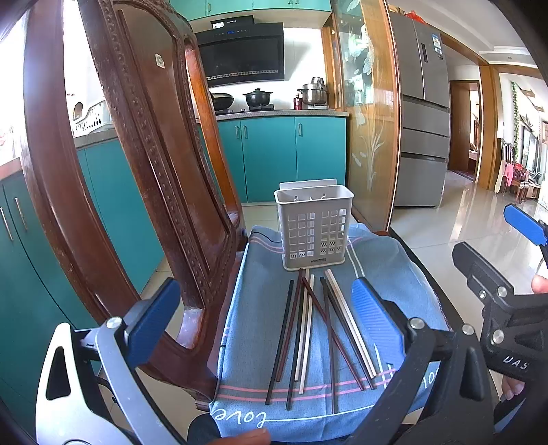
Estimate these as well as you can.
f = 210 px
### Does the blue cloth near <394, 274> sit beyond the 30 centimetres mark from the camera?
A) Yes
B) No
A) Yes

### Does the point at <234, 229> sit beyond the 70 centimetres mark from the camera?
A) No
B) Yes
A) No

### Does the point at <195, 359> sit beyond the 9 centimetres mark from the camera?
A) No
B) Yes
B) Yes

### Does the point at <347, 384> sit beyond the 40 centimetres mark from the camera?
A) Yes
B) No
B) No

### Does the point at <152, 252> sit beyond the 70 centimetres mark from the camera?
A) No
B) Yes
B) Yes

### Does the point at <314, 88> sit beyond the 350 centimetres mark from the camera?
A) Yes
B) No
B) No

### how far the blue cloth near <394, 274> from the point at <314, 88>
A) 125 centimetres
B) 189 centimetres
B) 189 centimetres

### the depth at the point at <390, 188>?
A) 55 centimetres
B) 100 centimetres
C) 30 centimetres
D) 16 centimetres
B) 100 centimetres

